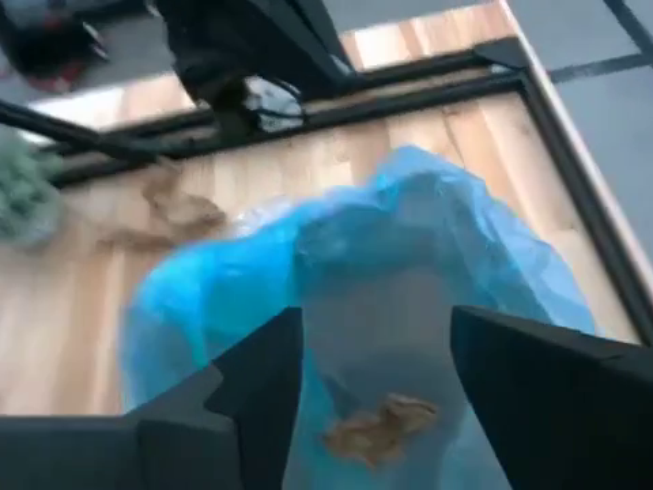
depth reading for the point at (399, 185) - 9 inches
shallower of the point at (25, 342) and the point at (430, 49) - the point at (25, 342)
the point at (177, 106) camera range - 26 inches
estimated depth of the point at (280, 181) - 22 inches
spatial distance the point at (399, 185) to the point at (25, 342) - 20 inches
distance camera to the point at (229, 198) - 22 inches
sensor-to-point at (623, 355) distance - 2 inches
